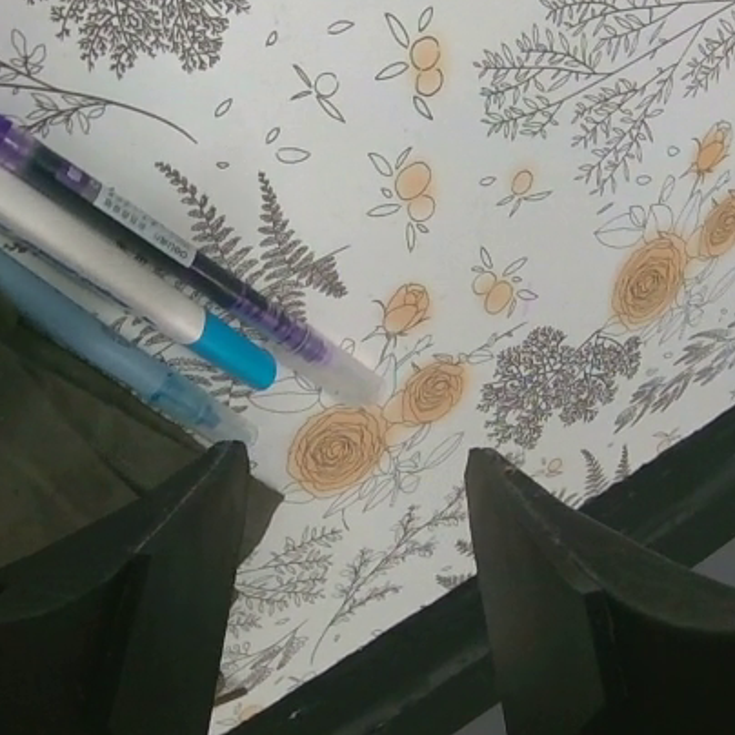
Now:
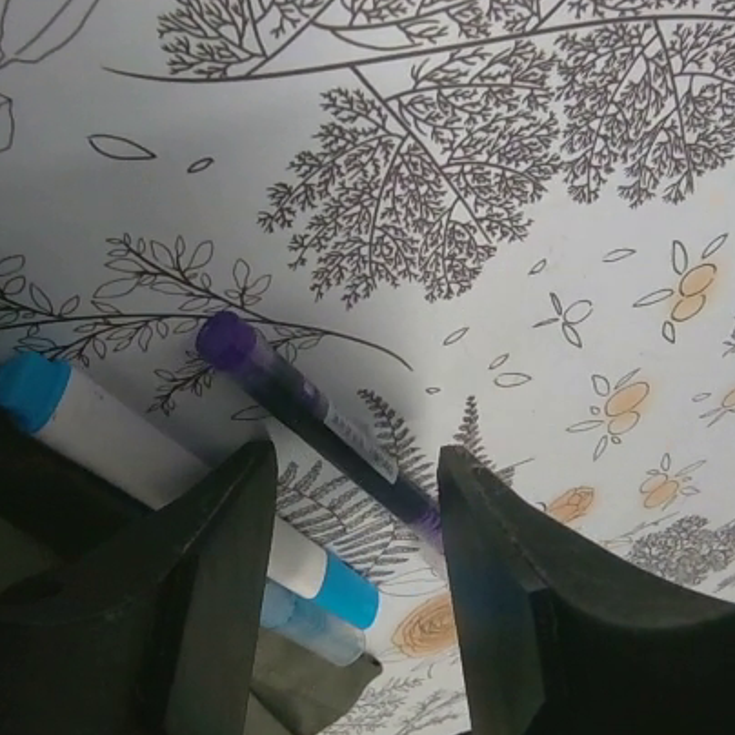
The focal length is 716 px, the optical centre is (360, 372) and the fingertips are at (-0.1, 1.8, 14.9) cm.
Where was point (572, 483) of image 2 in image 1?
[399, 278]
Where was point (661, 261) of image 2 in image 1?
[382, 33]
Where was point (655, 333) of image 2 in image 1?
[410, 109]
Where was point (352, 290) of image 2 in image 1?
[116, 60]
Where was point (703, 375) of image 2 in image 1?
[478, 156]
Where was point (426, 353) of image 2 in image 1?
[203, 124]
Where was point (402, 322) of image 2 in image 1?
[171, 93]
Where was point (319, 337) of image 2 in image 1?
[103, 106]
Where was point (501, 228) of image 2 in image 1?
[224, 0]
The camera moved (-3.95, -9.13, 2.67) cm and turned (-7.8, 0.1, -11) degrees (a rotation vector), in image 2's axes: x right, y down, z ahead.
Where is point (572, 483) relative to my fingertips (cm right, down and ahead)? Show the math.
Same point in image 1: (399, 278)
Lens distortion: small
Corrected for the turn = (399, 278) rotated by (7.8, -0.1, 11) degrees = (426, 186)
Parallax in y = 186 - 483 = -297 px
Pixels from centre = 186 - 372 = -186 px
Depth = (focal length * move down - pixels from centre * move ahead) / parallax = (716 * (-9.13) - (-186) * 2.67) / (-297) = (-6537.08 - (-496.62)) / (-297) = -6040.46 / (-297) = 20.3 cm
Right of the camera = (x - centre x) * depth / focal length = (572 - 360) * 20.3 / 716 = 6.0 cm
Down from the camera = (y - centre y) * depth / focal length = (483 - 372) * 20.3 / 716 = 3.1 cm
Offset = (right, down, depth) - fingertips = (6.0, 3.1, 20.3) - (-0.1, 1.8, 14.9) = (6.1, 1.3, 5.4) cm
Would closing now pinch that exact spot? no
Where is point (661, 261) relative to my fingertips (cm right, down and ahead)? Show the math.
Same point in image 1: (382, 33)
Lens distortion: small
Corrected for the turn = (382, 33) rotated by (7.8, -0.1, 11) degrees = (462, -83)
Parallax in y = -83 - 261 = -344 px
Pixels from centre = -83 - 372 = -455 px
Depth = (focal length * move down - pixels from centre * move ahead) / parallax = (716 * (-9.13) - (-455) * 2.67) / (-344) = (-6537.08 - (-1214.85)) / (-344) = -5322.23 / (-344) = 15.5 cm
Right of the camera = (x - centre x) * depth / focal length = (661 - 360) * 15.5 / 716 = 6.5 cm
Down from the camera = (y - centre y) * depth / focal length = (261 - 372) * 15.5 / 716 = -2.4 cm
Offset = (right, down, depth) - fingertips = (6.5, -2.4, 15.5) - (-0.1, 1.8, 14.9) = (6.6, -4.2, 0.6) cm
Would closing now pinch that exact spot? no
